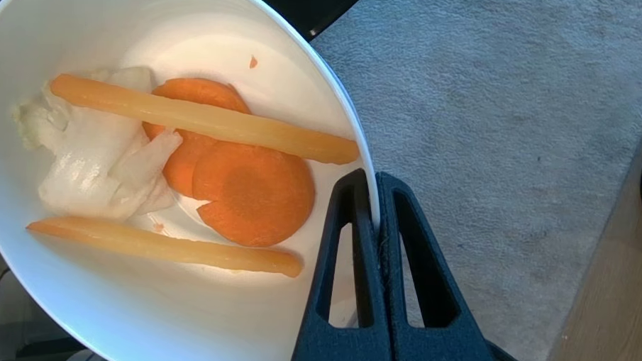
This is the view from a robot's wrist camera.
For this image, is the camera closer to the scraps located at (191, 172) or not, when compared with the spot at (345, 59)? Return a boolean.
true
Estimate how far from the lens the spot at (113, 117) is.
Its depth is about 143 millimeters.
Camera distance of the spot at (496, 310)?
786 millimeters or so.
